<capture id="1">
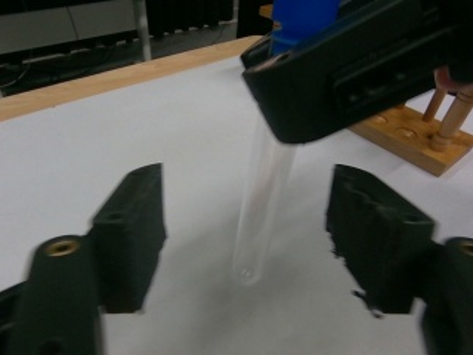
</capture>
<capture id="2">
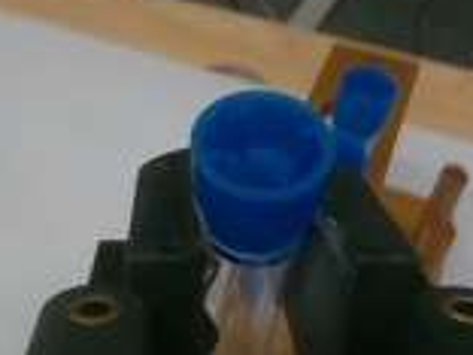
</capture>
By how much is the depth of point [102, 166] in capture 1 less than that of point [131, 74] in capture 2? 12.1 centimetres
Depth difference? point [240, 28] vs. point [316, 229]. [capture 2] ~38.3 centimetres
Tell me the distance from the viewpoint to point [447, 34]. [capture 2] ~160.5 centimetres
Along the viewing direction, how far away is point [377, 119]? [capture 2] ~18.5 centimetres
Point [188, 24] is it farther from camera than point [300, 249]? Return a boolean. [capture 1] true
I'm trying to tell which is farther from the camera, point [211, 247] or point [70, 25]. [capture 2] point [70, 25]
